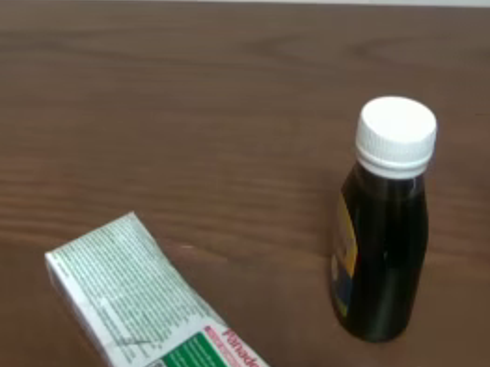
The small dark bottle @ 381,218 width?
That'd be about 0.037m.
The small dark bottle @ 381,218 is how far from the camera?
0.242m.
